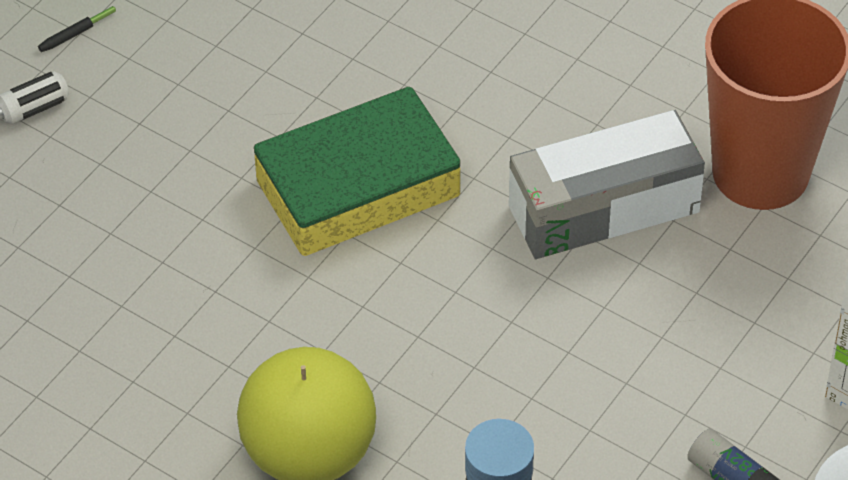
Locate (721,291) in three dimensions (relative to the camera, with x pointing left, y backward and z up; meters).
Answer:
(-0.167, -1.519, -0.029)

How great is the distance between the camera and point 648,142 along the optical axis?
1.527 meters

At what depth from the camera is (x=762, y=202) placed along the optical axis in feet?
5.080

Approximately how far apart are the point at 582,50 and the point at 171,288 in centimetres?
29.7

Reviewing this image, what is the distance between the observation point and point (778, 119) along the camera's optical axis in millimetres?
1478

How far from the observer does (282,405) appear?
1.395 meters

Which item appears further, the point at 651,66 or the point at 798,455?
the point at 651,66

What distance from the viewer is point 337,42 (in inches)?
64.51

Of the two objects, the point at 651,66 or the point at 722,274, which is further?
the point at 651,66

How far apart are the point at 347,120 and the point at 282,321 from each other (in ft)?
0.423

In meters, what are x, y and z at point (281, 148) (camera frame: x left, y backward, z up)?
(0.081, -1.545, 0.052)

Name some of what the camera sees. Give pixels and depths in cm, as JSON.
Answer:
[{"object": "box", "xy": [605, 184], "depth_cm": 150.8}, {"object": "plug", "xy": [73, 30], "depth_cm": 163.8}]

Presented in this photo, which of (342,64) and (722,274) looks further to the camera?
(342,64)

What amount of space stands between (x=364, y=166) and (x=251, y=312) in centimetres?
10.6

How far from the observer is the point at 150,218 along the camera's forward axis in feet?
5.101

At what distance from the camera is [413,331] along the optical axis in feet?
4.931

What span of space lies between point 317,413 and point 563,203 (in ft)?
0.666

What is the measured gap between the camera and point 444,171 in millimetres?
1537
